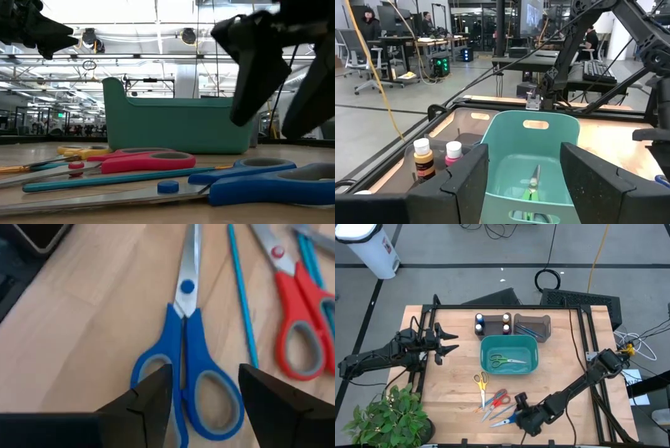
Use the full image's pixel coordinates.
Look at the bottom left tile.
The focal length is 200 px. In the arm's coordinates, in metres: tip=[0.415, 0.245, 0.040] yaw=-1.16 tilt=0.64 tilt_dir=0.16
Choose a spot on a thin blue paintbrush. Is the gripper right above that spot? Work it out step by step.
Thin blue paintbrush: pixel (242, 294)
Going straight down, the gripper lands at: (196, 374)
Offset right in the image ≈ 0.040 m
Offset up in the image ≈ 0.063 m
Image right, in the arm's axes = (cos(yaw), sin(yaw)) = (cos(-1.16), sin(-1.16)) = (0.399, -0.917)
Image up, in the arm's axes = (-sin(yaw), cos(yaw)) = (0.917, 0.399)
Move = offset right · image right + offset up · image up = 0.040 · (0.399, -0.917) + 0.063 · (0.917, 0.399) = (0.074, -0.012) m
Target = tip + move = (0.415, 0.245) + (0.074, -0.012) = (0.489, 0.233) m
Length of the move = √(0.074² + (-0.012)²) = 0.075 m
Lined up (within 0.02 m)? 0.075 ≥ 0.02, so no
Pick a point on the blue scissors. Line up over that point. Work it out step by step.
Blue scissors: pixel (186, 370)
Going straight down, the gripper lands at: (196, 374)
Offset right in the image ≈ -0.006 m
Offset up in the image ≈ 0.003 m
Image right, in the arm's axes = (cos(yaw), sin(yaw)) = (cos(-1.16), sin(-1.16)) = (0.399, -0.917)
Image up, in the arm's axes = (-sin(yaw), cos(yaw)) = (0.917, 0.399)
Move = offset right · image right + offset up · image up = -0.006 · (0.399, -0.917) + 0.003 · (0.917, 0.399) = (0.000, 0.007) m
Target = tip + move = (0.415, 0.245) + (0.000, 0.007) = (0.415, 0.252) m
Length of the move = √(0.000² + 0.007²) = 0.007 m
Lined up before the move (within 0.02 m)? 0.007 < 0.02, so yes
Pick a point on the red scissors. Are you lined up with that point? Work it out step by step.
Red scissors: pixel (310, 308)
Going straight down, the gripper lands at: (196, 374)
Offset right in the image ≈ 0.095 m
Offset up in the image ≈ 0.053 m
Image right, in the arm's axes = (cos(yaw), sin(yaw)) = (cos(-1.16), sin(-1.16)) = (0.399, -0.917)
Image up, in the arm's axes = (-sin(yaw), cos(yaw)) = (0.917, 0.399)
Move = offset right · image right + offset up · image up = 0.095 · (0.399, -0.917) + 0.053 · (0.917, 0.399) = (0.087, -0.066) m
Target = tip + move = (0.415, 0.245) + (0.087, -0.066) = (0.502, 0.179) m
Length of the move = √(0.087² + (-0.066)²) = 0.109 m
Lined up (within 0.02 m)? 0.109 ≥ 0.02, so no
